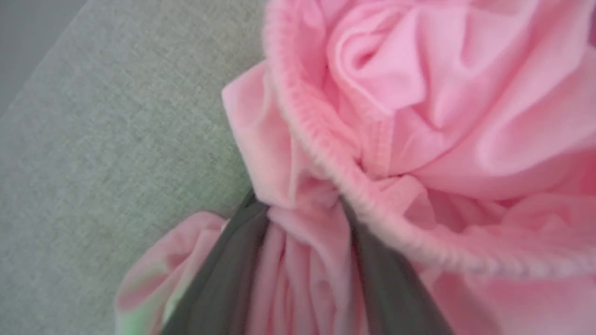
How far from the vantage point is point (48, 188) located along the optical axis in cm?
9.2

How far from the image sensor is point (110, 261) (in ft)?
0.309

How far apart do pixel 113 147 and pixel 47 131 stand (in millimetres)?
30

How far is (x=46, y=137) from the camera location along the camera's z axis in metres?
0.092

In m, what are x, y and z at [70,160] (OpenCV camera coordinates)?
(-0.095, 0.001, 0.092)

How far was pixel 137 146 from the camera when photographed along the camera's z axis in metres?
0.093

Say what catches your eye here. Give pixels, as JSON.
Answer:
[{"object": "garment", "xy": [418, 117]}]

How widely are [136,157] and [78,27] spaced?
6.1cm

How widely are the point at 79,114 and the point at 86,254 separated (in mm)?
60

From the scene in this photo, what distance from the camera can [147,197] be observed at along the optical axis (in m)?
0.094

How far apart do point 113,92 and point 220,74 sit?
4.6 centimetres

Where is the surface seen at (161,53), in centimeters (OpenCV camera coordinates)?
(-5.4, -4.2, 8.9)

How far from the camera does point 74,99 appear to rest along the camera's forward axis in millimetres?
91

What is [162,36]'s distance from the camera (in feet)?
0.291

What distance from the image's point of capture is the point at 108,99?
92 millimetres
